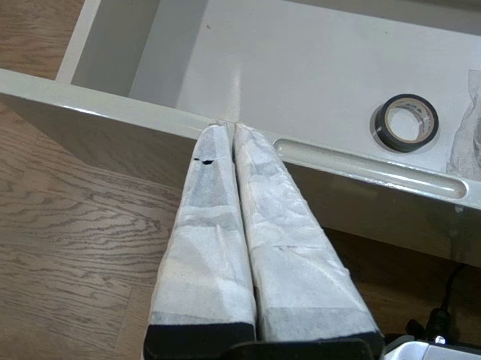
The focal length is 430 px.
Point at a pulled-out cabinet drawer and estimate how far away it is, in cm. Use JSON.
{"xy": [222, 36], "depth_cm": 55.0}
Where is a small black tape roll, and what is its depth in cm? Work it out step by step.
Pixel: (412, 103)
Opposite edges: (385, 144), (427, 101)
Size in the image = sqrt((427 - 385)^2 + (144 - 101)^2) = 60 px
Physical size ≈ 7.0 cm
Distance = focal length * physical size / size in the image = 430 * 7.0 / 60 = 50.2 cm
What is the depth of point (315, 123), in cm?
50.8
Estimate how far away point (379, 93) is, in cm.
51.1
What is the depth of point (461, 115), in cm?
49.5
